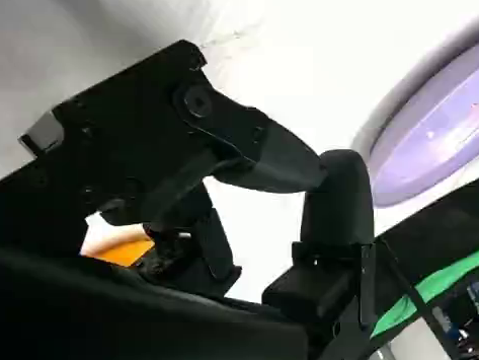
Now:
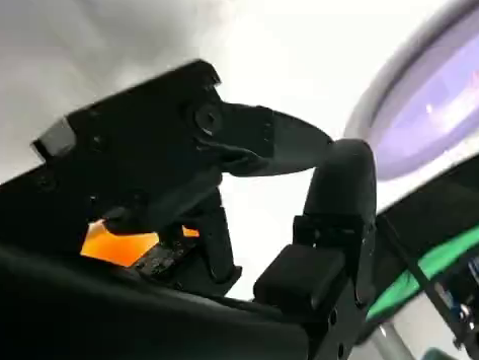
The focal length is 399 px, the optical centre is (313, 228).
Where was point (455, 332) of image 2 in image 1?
[452, 356]
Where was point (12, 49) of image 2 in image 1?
[22, 82]
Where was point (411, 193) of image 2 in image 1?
[410, 217]
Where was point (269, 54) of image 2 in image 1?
[272, 87]
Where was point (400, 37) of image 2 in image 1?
[400, 71]
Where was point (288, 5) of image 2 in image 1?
[291, 42]
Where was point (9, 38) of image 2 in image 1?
[20, 72]
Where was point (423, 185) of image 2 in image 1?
[422, 209]
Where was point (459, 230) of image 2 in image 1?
[457, 255]
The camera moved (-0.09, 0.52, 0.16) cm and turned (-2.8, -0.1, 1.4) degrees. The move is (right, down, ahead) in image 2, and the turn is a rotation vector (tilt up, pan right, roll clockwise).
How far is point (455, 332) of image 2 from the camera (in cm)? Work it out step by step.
In image 1: (452, 356)
Lens distortion: small
Without the rotation = (452, 356) rotated by (2.8, 0.1, -1.4) degrees = (454, 332)
Parallax in x = 454 - 455 = -1 px, too small to triangulate
Estimated depth ≈ 84.6 cm
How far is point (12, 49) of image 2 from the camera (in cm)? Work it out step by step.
In image 1: (22, 82)
Lens distortion: small
Without the rotation = (22, 82) rotated by (2.8, 0.1, -1.4) degrees = (14, 67)
Parallax in y = 67 - 49 = 18 px
Pixels from centre = 67 - 228 = -161 px
Depth = (focal length · move down - pixels from centre · move ahead) / parallax = (399 · 0.52 - (-161) · 0.16) / 18 = (207.48 - (-25.76)) / 18 = 233.24 / 18 = 13.0 cm
